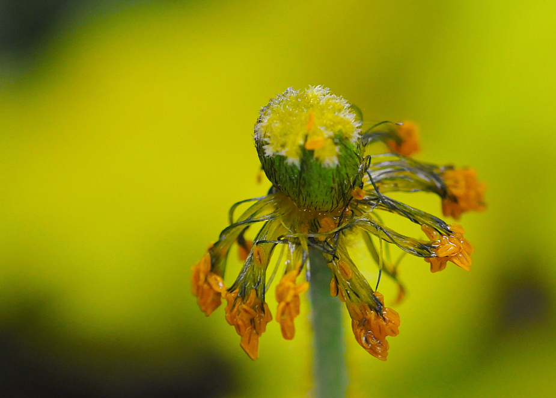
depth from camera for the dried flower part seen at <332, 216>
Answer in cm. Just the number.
6.8
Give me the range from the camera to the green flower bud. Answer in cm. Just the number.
6.1
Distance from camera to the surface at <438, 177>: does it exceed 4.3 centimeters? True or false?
true
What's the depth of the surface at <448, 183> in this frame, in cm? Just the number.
7.7
